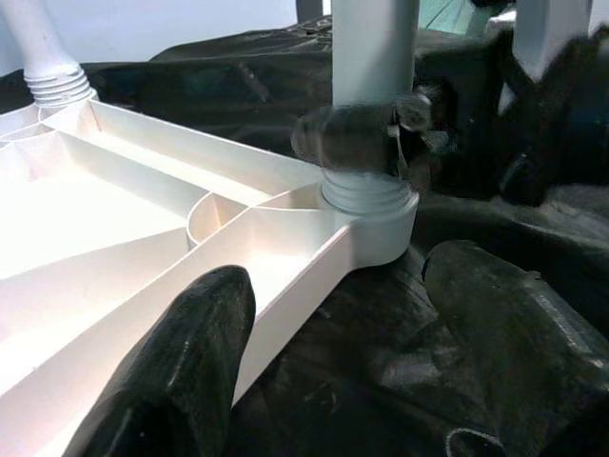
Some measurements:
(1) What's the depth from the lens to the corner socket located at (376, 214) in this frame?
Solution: The camera is 15.5 cm from the corner socket located at (376, 214).
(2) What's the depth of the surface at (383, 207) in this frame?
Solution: The camera is 15.4 cm from the surface at (383, 207).
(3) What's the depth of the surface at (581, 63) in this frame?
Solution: The camera is 10.8 cm from the surface at (581, 63).
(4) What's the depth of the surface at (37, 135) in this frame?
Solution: The camera is 28.8 cm from the surface at (37, 135).
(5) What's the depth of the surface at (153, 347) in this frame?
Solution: The camera is 6.3 cm from the surface at (153, 347).
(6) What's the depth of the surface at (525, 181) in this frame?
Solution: The camera is 12.6 cm from the surface at (525, 181).
